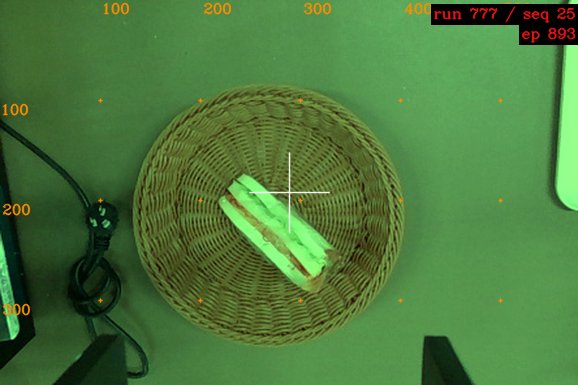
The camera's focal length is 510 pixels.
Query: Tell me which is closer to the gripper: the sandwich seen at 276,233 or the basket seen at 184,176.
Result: The sandwich
